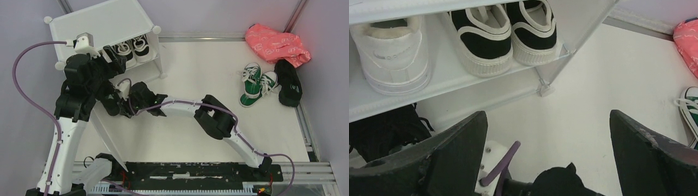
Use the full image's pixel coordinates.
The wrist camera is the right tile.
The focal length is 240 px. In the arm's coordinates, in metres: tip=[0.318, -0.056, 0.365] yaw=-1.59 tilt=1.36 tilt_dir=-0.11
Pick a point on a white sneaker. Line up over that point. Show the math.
White sneaker: pixel (392, 56)
Going straight down, the gripper lands at: (481, 175)
Error right in the picture: about -0.125 m
Error up in the picture: about 0.085 m
Picture right, in the arm's axes = (cos(yaw), sin(yaw)) = (cos(-1.59), sin(-1.59)) = (-0.019, -1.000)
Picture up, in the arm's axes = (-sin(yaw), cos(yaw)) = (1.000, -0.019)
Move = error right * picture right + error up * picture up = -0.125 * (-0.019, -1.000) + 0.085 * (1.000, -0.019) = (0.087, 0.123) m
New position = tip + move = (0.318, -0.056) + (0.087, 0.123) = (0.405, 0.067) m
Distance to move = sqrt(0.087^2 + 0.123^2) = 0.151 m
Lined up before the move (within 0.02 m)? 0.151 >= 0.02, so no
